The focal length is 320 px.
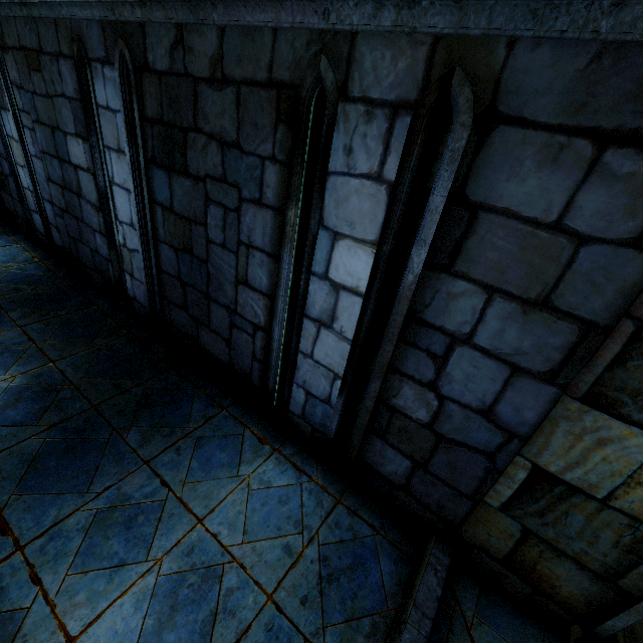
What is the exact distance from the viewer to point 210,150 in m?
3.22

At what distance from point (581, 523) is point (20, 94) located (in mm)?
9074

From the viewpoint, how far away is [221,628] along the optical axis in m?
2.45

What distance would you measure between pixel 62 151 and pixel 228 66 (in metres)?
4.06

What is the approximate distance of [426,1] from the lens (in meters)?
1.79

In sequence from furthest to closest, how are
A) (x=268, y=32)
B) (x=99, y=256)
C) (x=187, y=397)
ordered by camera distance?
(x=99, y=256) → (x=187, y=397) → (x=268, y=32)

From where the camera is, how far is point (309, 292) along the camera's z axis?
310 centimetres

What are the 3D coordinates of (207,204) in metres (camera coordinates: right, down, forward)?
(-1.25, -1.29, 3.53)

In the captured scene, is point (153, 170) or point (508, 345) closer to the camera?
point (508, 345)

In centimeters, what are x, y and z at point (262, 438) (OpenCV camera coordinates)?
(-72, 143, 393)

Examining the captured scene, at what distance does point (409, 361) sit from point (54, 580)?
331 cm

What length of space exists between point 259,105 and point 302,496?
3749 mm

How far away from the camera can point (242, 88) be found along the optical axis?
108 inches

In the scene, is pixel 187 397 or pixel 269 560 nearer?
pixel 269 560

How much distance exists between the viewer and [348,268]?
2.76 metres

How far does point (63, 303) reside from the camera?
18.2 feet

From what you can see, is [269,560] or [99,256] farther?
[99,256]

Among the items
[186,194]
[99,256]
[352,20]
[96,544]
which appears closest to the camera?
[352,20]

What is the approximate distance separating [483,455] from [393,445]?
2.72 feet

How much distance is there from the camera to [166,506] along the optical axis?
3098 millimetres

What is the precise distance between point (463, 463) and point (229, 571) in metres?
2.21

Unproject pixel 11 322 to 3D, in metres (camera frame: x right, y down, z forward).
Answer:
(-4.76, 0.01, 4.94)

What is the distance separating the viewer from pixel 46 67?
4.49 metres
